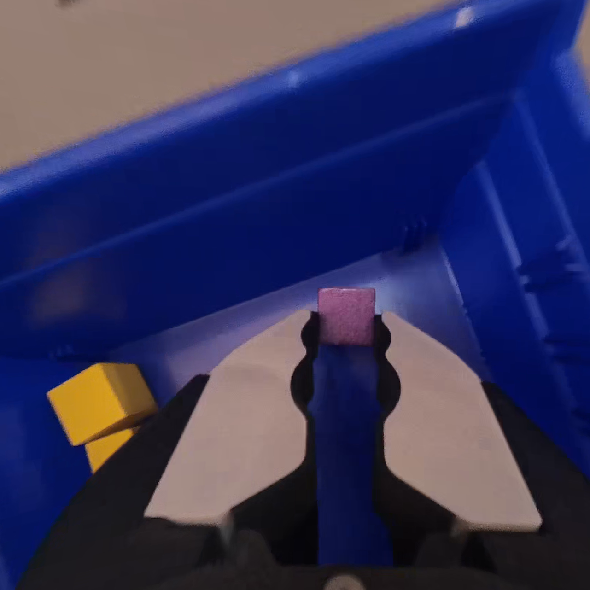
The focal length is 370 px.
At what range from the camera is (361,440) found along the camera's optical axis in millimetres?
158

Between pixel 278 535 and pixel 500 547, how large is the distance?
0.04m

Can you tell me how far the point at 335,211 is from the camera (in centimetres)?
12.8

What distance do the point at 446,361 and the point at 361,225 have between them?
2.63 inches

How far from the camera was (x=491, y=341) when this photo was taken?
142 mm

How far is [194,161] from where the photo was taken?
9.2 centimetres

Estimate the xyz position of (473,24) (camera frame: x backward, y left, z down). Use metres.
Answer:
(-0.075, -0.036, -0.052)

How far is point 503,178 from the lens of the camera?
11.0 cm

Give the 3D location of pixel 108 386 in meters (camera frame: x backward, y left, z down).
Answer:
(-0.159, 0.073, 0.038)

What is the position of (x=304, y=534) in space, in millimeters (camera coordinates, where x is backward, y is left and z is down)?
(-153, -5, 107)

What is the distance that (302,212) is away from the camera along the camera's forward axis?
123mm

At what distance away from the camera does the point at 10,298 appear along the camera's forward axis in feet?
0.41

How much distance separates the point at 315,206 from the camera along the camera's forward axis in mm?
121

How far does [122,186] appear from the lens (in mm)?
94

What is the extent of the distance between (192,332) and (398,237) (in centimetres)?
10.5

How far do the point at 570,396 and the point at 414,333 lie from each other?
52 mm
